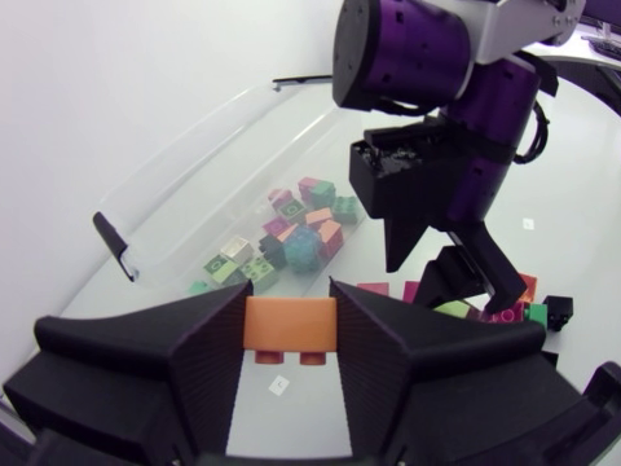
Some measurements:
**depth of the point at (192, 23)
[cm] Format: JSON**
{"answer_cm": 52}

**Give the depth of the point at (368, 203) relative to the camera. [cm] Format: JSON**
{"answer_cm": 15}

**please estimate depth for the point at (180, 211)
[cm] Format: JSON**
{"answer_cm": 33}

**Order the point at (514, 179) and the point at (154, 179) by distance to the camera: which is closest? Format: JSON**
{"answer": "point at (154, 179)"}

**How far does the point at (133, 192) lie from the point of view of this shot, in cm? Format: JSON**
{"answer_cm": 28}

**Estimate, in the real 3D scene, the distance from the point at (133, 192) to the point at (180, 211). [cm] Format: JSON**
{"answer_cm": 6}

